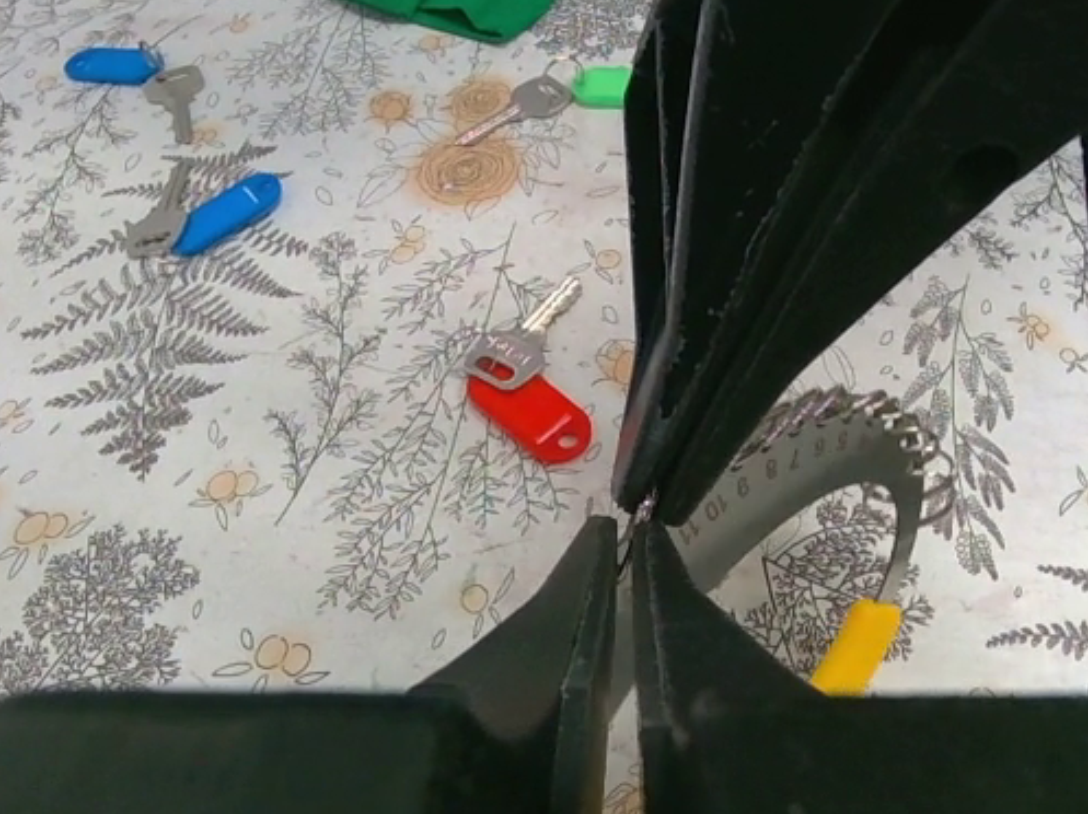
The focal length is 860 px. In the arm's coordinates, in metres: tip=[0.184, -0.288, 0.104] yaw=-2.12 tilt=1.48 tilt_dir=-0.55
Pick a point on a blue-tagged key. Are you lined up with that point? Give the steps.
Blue-tagged key: pixel (95, 64)
Going straight down, the gripper lands at: (620, 533)
Error right in the picture ≈ -0.247 m
Error up in the picture ≈ 0.284 m
Picture right, in the arm's axes = (cos(yaw), sin(yaw)) = (cos(-2.12), sin(-2.12)) = (-0.522, -0.853)
Picture up, in the arm's axes = (-sin(yaw), cos(yaw)) = (0.853, -0.522)
Move = error right * picture right + error up * picture up = -0.247 * (-0.522, -0.853) + 0.284 * (0.853, -0.522) = (0.371, 0.062) m
Goal = tip + move = (0.184, -0.288) + (0.371, 0.062) = (0.555, -0.226) m
Length of the move = sqrt(0.371^2 + 0.062^2) = 0.376 m
Lined up (within 0.02 m)? 0.376 >= 0.02, so no
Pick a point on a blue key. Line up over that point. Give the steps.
Blue key: pixel (246, 202)
Going straight down, the gripper lands at: (620, 533)
Error right in the picture ≈ -0.153 m
Error up in the picture ≈ 0.188 m
Picture right, in the arm's axes = (cos(yaw), sin(yaw)) = (cos(-2.12), sin(-2.12)) = (-0.522, -0.853)
Picture up, in the arm's axes = (-sin(yaw), cos(yaw)) = (0.853, -0.522)
Move = error right * picture right + error up * picture up = -0.153 * (-0.522, -0.853) + 0.188 * (0.853, -0.522) = (0.240, 0.032) m
Goal = tip + move = (0.184, -0.288) + (0.240, 0.032) = (0.424, -0.256) m
Length of the move = sqrt(0.240^2 + 0.032^2) = 0.242 m
Lined up before the move (within 0.02 m)? 0.242 >= 0.02, so no
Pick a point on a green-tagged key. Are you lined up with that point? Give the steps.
Green-tagged key: pixel (600, 88)
Going straight down, the gripper lands at: (620, 533)
Error right in the picture ≈ -0.016 m
Error up in the picture ≈ 0.245 m
Picture right, in the arm's axes = (cos(yaw), sin(yaw)) = (cos(-2.12), sin(-2.12)) = (-0.522, -0.853)
Picture up, in the arm's axes = (-sin(yaw), cos(yaw)) = (0.853, -0.522)
Move = error right * picture right + error up * picture up = -0.016 * (-0.522, -0.853) + 0.245 * (0.853, -0.522) = (0.217, -0.114) m
Goal = tip + move = (0.184, -0.288) + (0.217, -0.114) = (0.401, -0.402) m
Length of the move = sqrt(0.217^2 + (-0.114)^2) = 0.245 m
Lined up (within 0.02 m)? 0.245 >= 0.02, so no
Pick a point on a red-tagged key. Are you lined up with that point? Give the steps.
Red-tagged key: pixel (546, 425)
Going straight down, the gripper lands at: (620, 533)
Error right in the picture ≈ -0.030 m
Error up in the picture ≈ 0.082 m
Picture right, in the arm's axes = (cos(yaw), sin(yaw)) = (cos(-2.12), sin(-2.12)) = (-0.522, -0.853)
Picture up, in the arm's axes = (-sin(yaw), cos(yaw)) = (0.853, -0.522)
Move = error right * picture right + error up * picture up = -0.030 * (-0.522, -0.853) + 0.082 * (0.853, -0.522) = (0.086, -0.017) m
Goal = tip + move = (0.184, -0.288) + (0.086, -0.017) = (0.270, -0.305) m
Length of the move = sqrt(0.086^2 + (-0.017)^2) = 0.088 m
Lined up (within 0.02 m)? 0.088 >= 0.02, so no
